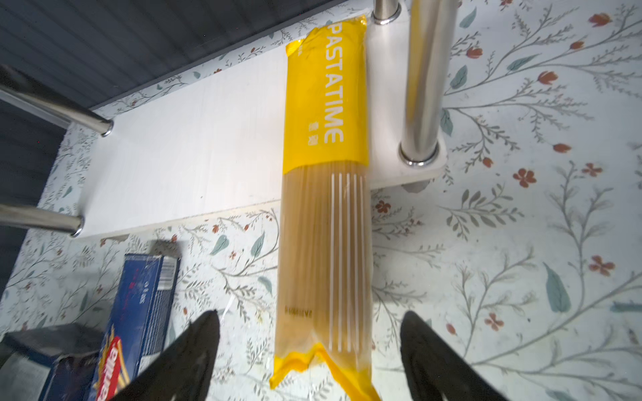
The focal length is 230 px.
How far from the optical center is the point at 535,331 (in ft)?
0.58

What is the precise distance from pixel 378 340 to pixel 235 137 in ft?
0.82

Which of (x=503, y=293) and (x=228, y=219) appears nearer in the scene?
(x=503, y=293)

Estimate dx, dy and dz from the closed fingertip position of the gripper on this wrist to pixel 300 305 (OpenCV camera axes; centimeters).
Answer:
(-0.5, 1.7, 5.4)

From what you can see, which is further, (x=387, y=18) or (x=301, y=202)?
(x=387, y=18)

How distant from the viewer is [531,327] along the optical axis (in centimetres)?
17.7

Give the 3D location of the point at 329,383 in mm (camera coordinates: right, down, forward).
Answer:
(19, 167, 214)

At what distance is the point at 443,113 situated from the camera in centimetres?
25.3

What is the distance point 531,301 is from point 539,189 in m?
0.09

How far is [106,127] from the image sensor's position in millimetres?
377

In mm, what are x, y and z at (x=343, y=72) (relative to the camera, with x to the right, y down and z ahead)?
(30, -103, 200)

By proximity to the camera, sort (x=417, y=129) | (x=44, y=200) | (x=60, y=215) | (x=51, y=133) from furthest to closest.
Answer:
(x=51, y=133), (x=44, y=200), (x=60, y=215), (x=417, y=129)

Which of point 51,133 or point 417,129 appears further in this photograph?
point 51,133

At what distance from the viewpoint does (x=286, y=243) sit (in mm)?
171

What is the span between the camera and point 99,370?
0.880ft

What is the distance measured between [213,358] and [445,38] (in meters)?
0.16

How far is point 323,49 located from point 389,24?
8.2 centimetres

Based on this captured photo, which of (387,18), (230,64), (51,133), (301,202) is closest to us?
(301,202)

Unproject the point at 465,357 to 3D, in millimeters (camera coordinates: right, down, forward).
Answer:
(129, 125, 186)

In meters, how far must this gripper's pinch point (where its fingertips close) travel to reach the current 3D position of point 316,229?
0.07

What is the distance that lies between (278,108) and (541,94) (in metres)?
0.27

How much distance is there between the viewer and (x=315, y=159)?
18.0cm

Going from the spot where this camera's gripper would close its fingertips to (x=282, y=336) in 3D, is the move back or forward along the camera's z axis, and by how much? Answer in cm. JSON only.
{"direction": "forward", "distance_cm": 6.0}

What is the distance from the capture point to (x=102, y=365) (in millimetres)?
268

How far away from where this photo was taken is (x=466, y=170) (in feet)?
0.75

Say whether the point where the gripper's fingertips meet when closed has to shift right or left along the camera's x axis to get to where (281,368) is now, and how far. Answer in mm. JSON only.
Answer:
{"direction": "left", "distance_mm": 18}

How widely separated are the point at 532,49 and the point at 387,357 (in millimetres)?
331
